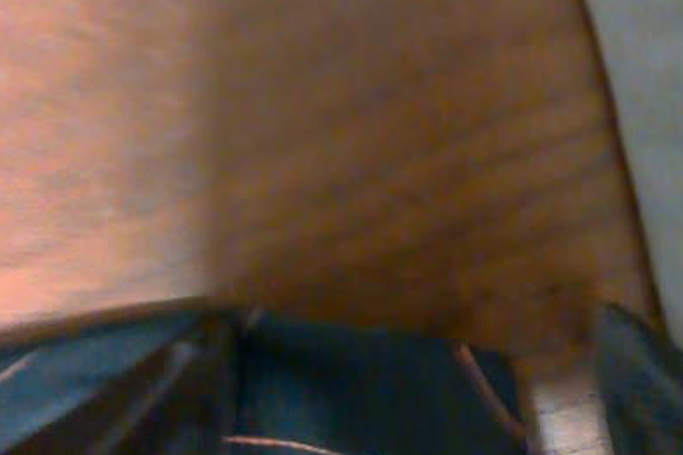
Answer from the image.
fingertip distance (the beige garment seen at x=678, y=98) (mm): 63
